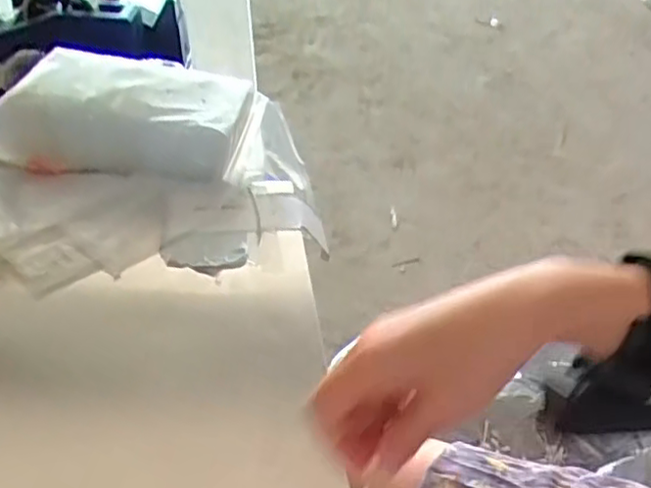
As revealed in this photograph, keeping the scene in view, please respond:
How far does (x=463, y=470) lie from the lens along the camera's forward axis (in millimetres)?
428

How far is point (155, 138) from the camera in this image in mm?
666

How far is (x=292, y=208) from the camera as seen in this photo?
0.67 metres

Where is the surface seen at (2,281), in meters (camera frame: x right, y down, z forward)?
(-0.267, 0.031, 0.586)

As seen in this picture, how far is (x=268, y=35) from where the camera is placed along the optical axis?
2.13 meters

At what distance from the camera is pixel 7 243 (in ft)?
1.90

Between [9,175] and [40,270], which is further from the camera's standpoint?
[9,175]

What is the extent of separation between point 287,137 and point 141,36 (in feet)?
0.81

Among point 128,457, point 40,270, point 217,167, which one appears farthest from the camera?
point 128,457

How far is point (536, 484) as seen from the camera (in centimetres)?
40.9

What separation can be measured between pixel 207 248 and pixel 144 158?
13.4 centimetres

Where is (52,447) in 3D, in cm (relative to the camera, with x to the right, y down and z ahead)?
(-29.9, 22.4, 77.4)

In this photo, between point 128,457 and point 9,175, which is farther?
point 128,457

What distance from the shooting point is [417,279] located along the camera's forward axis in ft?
4.64

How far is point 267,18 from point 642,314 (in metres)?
2.33

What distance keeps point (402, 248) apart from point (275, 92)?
0.79 metres

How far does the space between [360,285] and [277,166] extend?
62.5 cm

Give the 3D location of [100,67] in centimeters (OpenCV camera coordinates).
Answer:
(-23.1, -18.2, 71.3)

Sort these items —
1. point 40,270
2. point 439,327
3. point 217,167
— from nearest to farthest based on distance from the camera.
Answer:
1. point 439,327
2. point 40,270
3. point 217,167

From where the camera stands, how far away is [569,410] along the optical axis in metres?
0.34

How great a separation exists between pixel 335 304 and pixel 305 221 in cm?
60.7

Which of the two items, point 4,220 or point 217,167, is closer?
point 4,220

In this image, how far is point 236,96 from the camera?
709mm
